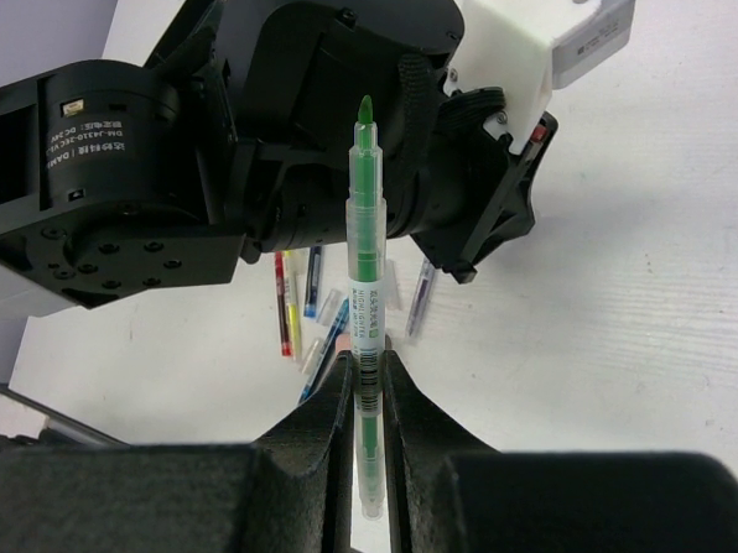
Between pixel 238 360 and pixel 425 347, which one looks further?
pixel 238 360

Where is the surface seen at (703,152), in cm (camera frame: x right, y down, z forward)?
(21.5, -8.0, 30.9)

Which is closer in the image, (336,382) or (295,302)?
(336,382)

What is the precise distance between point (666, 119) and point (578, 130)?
0.056 m

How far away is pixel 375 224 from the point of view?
12.2 cm

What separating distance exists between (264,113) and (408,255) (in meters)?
0.261

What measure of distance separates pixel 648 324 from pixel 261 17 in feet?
0.933

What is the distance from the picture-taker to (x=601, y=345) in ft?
1.030

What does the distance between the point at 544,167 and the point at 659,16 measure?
0.424 feet

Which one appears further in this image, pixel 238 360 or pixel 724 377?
pixel 238 360

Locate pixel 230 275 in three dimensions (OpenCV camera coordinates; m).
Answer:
(-0.052, 0.000, 0.185)

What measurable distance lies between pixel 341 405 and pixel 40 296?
12.8 centimetres

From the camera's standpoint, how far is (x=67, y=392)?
2.036 feet

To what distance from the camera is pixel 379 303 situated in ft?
0.434

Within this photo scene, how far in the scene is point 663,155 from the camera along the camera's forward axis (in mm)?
321

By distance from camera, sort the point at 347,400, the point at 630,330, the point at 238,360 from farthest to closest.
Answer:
1. the point at 238,360
2. the point at 630,330
3. the point at 347,400

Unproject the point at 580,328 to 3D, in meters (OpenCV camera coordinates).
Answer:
(0.142, 0.035, 0.323)

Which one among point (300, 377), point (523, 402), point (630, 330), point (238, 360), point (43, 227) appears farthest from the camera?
point (238, 360)

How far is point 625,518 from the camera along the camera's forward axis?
30 mm

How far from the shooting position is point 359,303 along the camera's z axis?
131 millimetres

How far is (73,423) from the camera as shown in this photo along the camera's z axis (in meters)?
0.595

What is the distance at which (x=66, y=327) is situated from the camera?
2.154ft

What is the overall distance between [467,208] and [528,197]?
0.044 m
